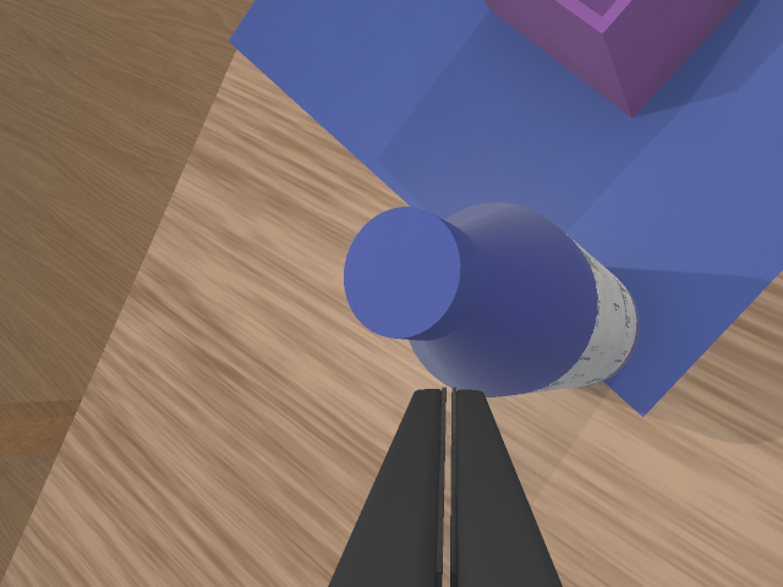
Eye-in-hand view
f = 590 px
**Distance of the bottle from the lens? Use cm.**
15.4 cm

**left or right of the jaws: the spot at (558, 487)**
Right

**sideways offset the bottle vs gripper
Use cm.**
1.7 cm right

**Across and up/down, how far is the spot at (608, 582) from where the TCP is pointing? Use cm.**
7.5 cm right / 18.0 cm down

